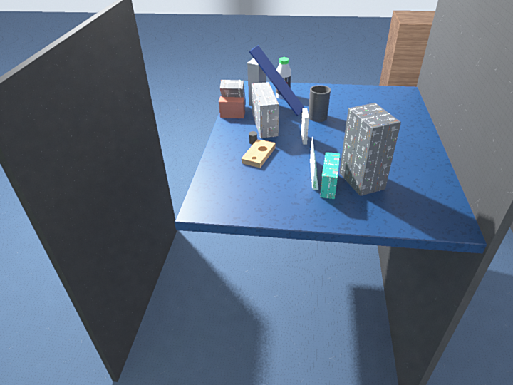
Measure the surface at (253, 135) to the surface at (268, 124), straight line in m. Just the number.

0.06

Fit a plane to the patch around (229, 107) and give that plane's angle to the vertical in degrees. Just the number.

0

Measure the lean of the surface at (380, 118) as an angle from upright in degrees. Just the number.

90

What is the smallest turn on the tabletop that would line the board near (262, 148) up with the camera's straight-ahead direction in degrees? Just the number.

25

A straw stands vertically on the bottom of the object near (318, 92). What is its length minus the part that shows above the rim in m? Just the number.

0.09

